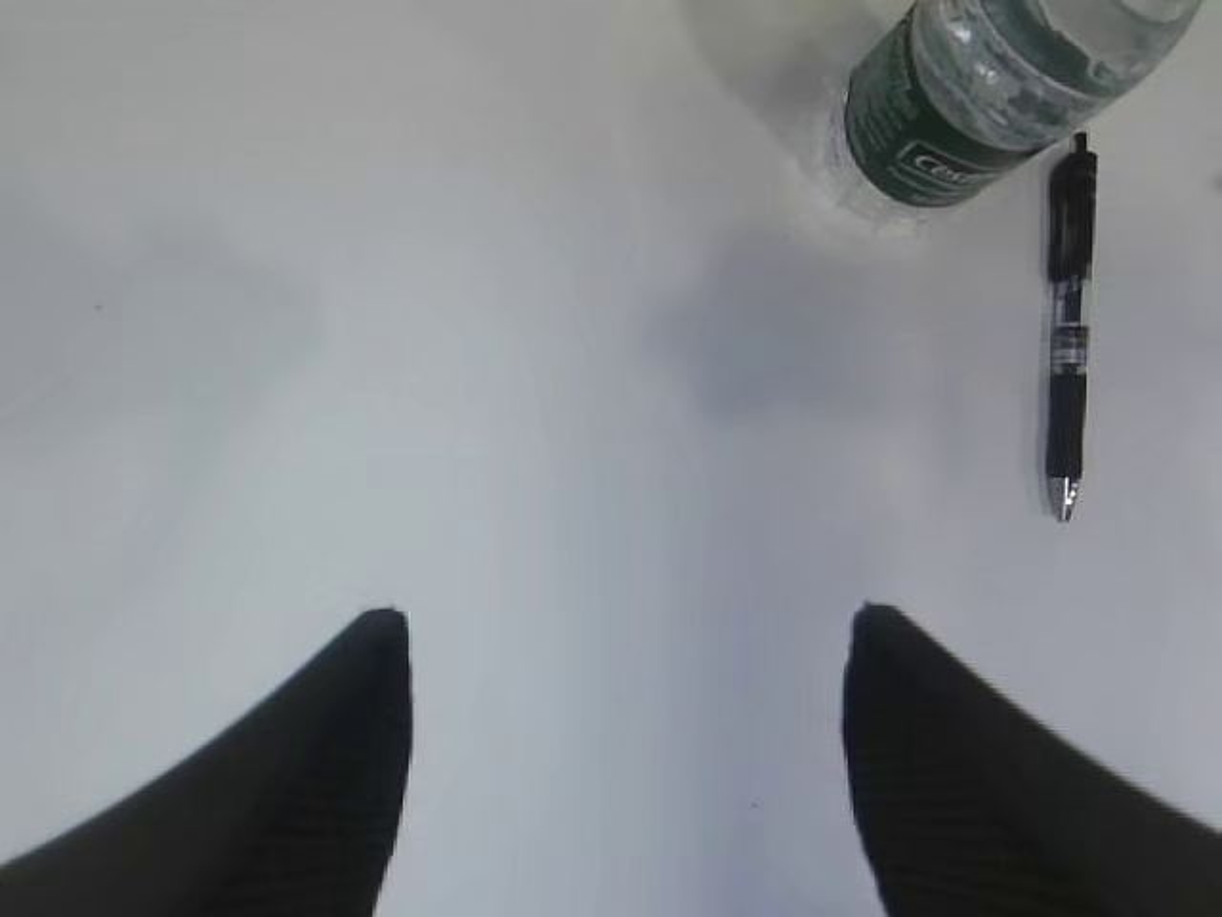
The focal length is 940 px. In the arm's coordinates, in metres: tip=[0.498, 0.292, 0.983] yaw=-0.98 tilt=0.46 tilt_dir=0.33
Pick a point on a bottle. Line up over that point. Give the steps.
Bottle: at (993, 98)
Where the gripper would land: (542, 566)
Error right in the image ≈ 0.115 m
Error up in the image ≈ 0.131 m
Image right, in the arm's axes = (cos(yaw), sin(yaw)) = (cos(-0.98), sin(-0.98)) = (0.557, -0.830)
Image up, in the arm's axes = (-sin(yaw), cos(yaw)) = (0.830, 0.557)
Move = error right × image right + error up × image up = 0.115 × (0.557, -0.830) + 0.131 × (0.830, 0.557) = (0.173, -0.022) m
New position = tip + move = (0.498, 0.292) + (0.173, -0.022) = (0.671, 0.270) m
Length of the move = √(0.173² + (-0.022)²) = 0.174 m
Lined up before moving (within 0.02 m)? 0.174 ≥ 0.02, so no
